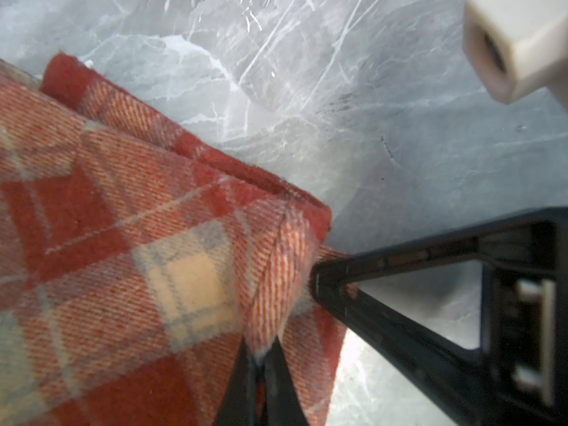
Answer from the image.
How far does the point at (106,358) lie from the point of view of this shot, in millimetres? About 94 mm.
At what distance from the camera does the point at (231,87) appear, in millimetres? About 135 mm.
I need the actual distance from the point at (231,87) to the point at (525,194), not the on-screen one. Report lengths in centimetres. About 17.5 cm.
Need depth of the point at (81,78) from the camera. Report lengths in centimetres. About 10.9 cm.
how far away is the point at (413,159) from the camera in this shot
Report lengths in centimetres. About 14.3 cm.
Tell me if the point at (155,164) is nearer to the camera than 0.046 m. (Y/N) N.
